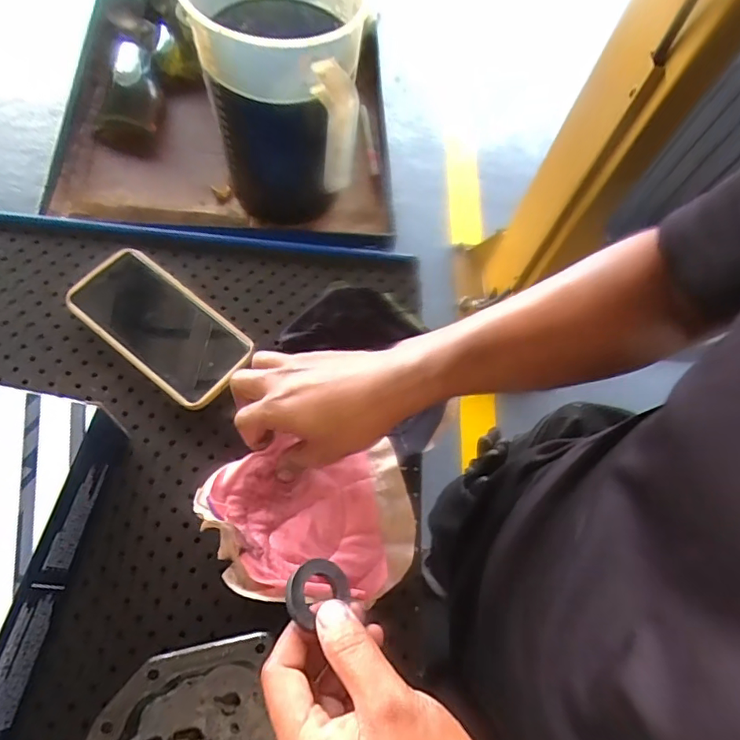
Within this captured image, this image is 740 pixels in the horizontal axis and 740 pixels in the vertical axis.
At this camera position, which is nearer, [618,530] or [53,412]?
[618,530]

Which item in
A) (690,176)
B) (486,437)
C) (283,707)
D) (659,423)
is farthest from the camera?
(690,176)

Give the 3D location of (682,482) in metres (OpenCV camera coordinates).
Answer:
(0.146, 0.053, 0.239)

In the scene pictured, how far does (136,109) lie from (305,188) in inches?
11.84

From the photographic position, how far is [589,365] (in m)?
0.387

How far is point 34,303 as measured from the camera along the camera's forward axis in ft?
1.549

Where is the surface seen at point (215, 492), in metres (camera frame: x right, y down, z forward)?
(-0.121, 0.097, 0.403)

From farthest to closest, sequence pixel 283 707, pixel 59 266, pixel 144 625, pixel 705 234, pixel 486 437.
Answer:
pixel 486 437, pixel 59 266, pixel 144 625, pixel 705 234, pixel 283 707

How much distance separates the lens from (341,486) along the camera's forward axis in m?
0.420

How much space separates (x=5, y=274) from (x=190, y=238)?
0.170 m

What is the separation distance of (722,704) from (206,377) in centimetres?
39.9

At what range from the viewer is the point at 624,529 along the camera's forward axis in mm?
283

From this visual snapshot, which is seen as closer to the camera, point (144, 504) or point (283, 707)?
point (283, 707)

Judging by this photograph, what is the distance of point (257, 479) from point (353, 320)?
168 millimetres

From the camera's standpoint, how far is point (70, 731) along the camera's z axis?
0.350m

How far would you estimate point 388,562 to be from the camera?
40.7 cm

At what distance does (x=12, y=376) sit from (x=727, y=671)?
521 millimetres

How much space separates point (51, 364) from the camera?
1.475ft

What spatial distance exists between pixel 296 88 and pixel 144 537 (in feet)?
1.452

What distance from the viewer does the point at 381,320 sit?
483mm

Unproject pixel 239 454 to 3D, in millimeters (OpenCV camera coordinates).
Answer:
(-112, 72, 439)

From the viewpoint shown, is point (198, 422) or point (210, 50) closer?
point (198, 422)

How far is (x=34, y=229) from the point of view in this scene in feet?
1.660
